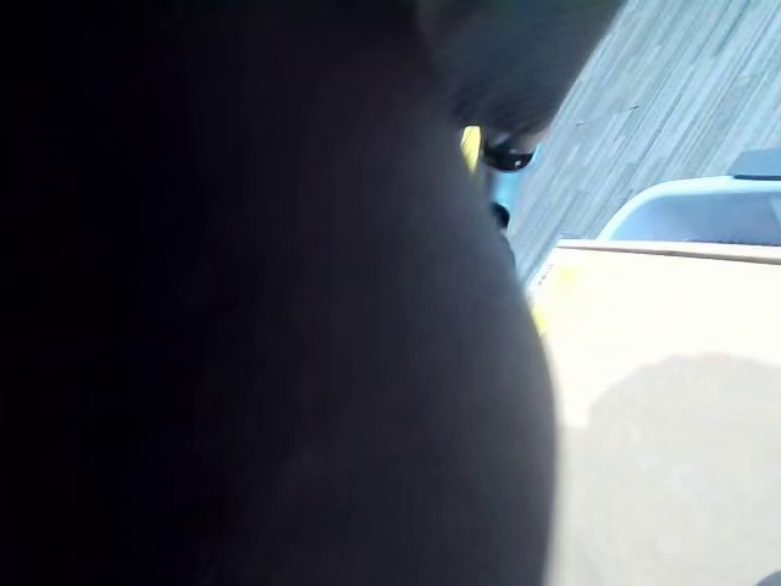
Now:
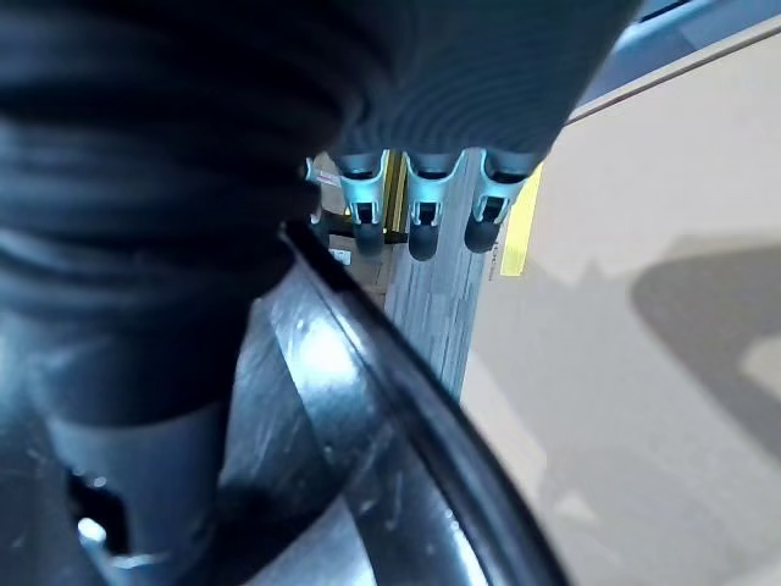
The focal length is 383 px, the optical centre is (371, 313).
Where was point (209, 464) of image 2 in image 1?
on the gripper
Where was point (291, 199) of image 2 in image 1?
on the gripper
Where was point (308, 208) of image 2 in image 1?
on the gripper
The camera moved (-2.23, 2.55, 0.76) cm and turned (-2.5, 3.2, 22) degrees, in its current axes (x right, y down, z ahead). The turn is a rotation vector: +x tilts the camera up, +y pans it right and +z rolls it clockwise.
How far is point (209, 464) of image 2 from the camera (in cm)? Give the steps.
In image 1: it moves with the camera, so can't triangulate
Depth by eye ≈ 7.1 cm
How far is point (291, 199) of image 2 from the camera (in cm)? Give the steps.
In image 1: it moves with the camera, so can't triangulate
Depth by eye ≈ 6.4 cm
